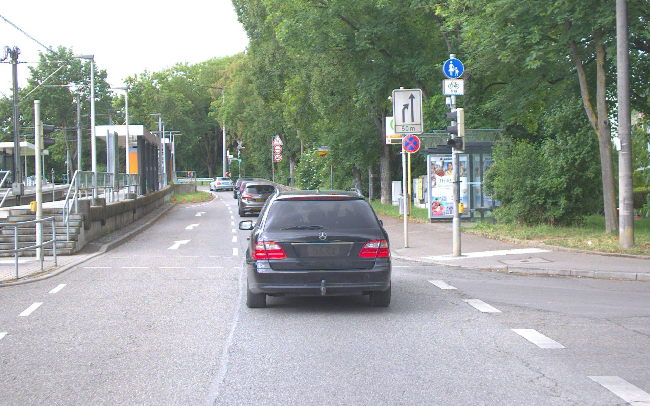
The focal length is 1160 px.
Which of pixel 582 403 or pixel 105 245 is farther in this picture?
pixel 105 245

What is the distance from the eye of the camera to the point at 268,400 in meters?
8.27

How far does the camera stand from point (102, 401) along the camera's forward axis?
8092 mm

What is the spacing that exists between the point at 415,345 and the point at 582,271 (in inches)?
347

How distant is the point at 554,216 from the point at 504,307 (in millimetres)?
15679

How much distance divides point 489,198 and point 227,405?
28.3 m

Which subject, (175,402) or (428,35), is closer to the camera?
(175,402)

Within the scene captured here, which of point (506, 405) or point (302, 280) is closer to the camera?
point (506, 405)

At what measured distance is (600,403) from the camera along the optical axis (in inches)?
321

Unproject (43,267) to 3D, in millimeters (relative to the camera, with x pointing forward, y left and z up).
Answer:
(20584, 4952, -1214)

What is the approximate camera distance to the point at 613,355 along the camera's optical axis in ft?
34.5

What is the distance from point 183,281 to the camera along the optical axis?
60.6 ft

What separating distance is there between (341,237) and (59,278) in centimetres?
751

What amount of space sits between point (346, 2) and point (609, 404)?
114 ft

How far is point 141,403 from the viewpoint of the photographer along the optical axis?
802 centimetres

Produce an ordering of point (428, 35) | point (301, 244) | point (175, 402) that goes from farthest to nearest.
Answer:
1. point (428, 35)
2. point (301, 244)
3. point (175, 402)

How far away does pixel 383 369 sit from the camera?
9637 millimetres

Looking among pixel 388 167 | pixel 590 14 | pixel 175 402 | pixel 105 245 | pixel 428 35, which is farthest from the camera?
pixel 388 167

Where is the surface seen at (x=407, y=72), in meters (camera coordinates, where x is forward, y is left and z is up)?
(40.89, -2.97, 4.41)

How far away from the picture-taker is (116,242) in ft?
93.2

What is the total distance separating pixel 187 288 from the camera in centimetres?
1706

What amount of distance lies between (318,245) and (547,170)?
58.2 feet

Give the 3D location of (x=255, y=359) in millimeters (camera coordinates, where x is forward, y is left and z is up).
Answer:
(10111, 584, -1391)
